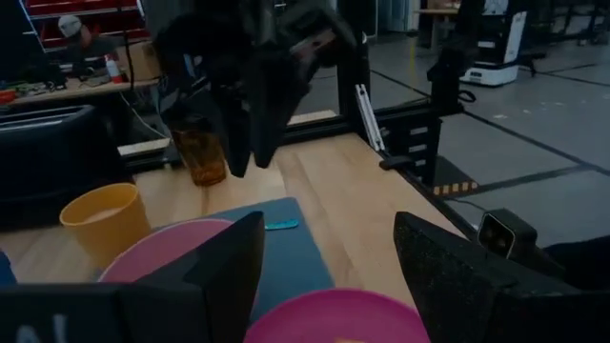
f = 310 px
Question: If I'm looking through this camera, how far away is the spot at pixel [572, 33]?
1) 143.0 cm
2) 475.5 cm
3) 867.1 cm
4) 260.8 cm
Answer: 2

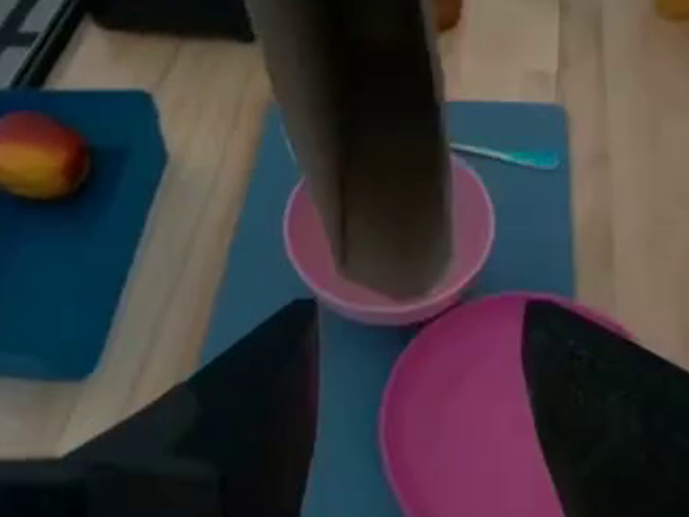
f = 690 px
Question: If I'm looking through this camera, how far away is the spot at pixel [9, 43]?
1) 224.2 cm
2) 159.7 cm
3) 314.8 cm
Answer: 1

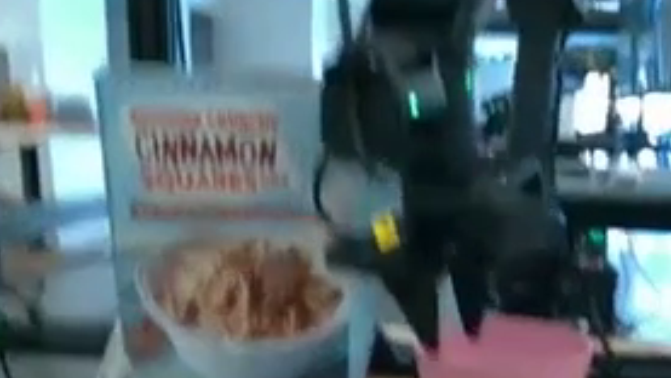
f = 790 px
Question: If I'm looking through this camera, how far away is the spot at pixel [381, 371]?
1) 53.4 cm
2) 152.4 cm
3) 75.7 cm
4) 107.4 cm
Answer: 3

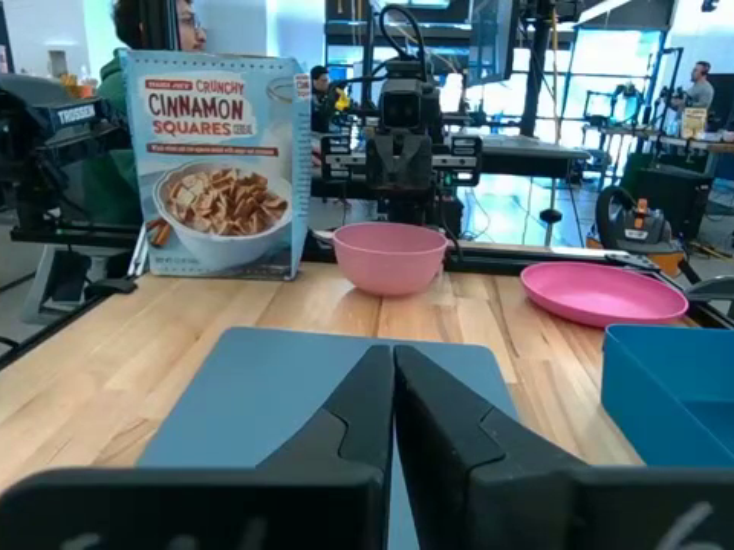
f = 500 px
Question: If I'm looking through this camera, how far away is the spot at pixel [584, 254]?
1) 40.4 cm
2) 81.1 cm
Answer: 2

